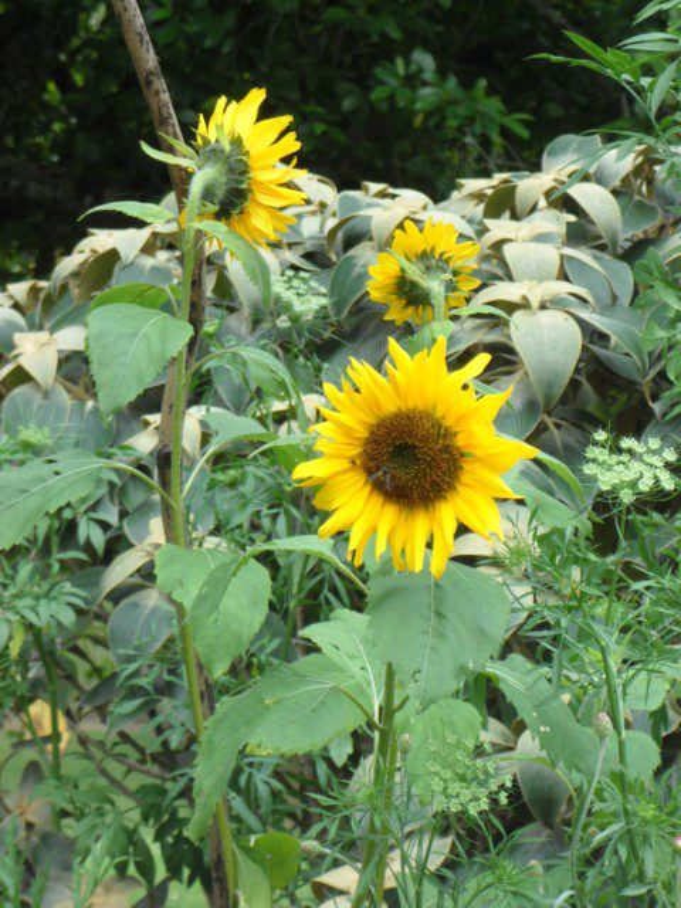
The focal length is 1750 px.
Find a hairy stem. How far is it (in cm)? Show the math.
Position in the image: (622, 752)
Opposite edges: (599, 639), (641, 877)
Apparent size = sqrt((641 - 599)^2 + (877 - 639)^2) = 242 px
Real size: about 14.5 cm
Depth = focal length * real size / apparent size = 1750 * 14.5 / 242 = 104.9 cm
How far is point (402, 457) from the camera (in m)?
1.080
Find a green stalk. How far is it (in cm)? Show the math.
Position in the image: (176, 510)
Opposite edges: (193, 180), (233, 901)
Apparent size = sqrt((233 - 193)^2 + (901 - 180)^2) = 722 px
Real size: about 51.7 cm
Depth = focal length * real size / apparent size = 1750 * 51.7 / 722 = 125.3 cm
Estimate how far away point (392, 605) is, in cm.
106.3
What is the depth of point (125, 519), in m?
1.650
